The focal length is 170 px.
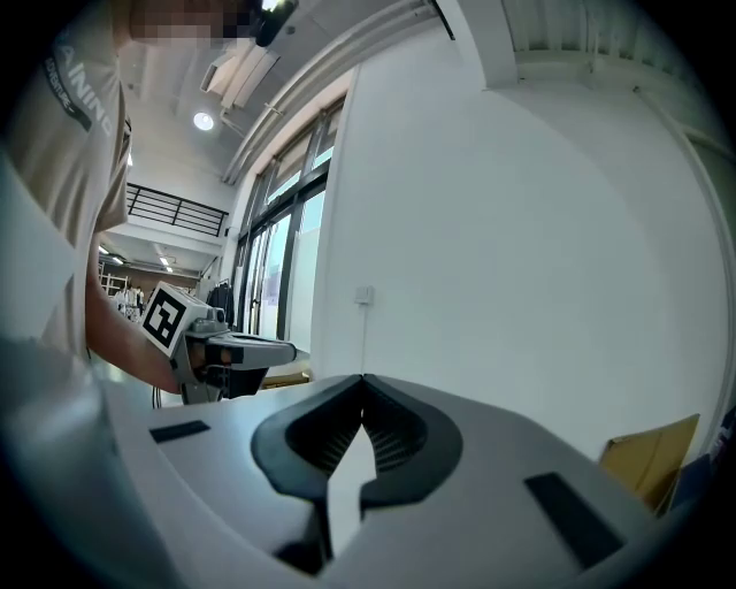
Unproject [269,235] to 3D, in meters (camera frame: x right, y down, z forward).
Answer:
(-1.439, -0.826, 2.268)

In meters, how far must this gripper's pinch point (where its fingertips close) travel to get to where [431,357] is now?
0.567

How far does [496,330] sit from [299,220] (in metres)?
2.061

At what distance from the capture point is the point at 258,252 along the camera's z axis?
2.388 meters

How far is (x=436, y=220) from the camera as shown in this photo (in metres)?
0.634

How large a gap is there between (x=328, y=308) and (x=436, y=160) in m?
0.912

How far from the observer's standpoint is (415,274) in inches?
26.11

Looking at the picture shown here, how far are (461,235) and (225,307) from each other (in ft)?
11.135

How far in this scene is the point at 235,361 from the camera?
153mm

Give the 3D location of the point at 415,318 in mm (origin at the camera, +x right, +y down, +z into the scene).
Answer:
(180, 100, 644)

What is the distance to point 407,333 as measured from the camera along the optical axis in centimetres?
65.5

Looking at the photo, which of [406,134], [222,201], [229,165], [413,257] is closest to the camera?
[413,257]

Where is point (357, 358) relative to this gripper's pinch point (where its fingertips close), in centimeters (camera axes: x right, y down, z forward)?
(-4.6, 25.8, 67.6)

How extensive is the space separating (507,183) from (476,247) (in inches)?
11.44

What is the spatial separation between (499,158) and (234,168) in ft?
17.955

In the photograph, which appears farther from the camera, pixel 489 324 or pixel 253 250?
pixel 253 250

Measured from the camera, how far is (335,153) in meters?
1.098

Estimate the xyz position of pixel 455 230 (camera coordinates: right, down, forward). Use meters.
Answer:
(0.325, -0.228, 0.586)

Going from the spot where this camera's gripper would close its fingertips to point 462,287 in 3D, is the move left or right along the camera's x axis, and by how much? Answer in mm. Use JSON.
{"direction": "right", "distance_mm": 332}

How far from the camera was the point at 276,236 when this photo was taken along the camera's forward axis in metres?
2.162

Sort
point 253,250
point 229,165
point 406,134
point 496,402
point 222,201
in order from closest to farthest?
point 496,402, point 406,134, point 253,250, point 229,165, point 222,201

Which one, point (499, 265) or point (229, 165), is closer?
point (499, 265)

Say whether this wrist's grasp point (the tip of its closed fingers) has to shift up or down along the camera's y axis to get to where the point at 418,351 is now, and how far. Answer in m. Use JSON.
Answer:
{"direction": "down", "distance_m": 0.171}

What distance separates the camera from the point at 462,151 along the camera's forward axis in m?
0.580

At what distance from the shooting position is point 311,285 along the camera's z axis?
1.559m

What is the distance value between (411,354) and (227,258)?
13.868ft

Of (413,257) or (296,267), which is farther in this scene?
(296,267)
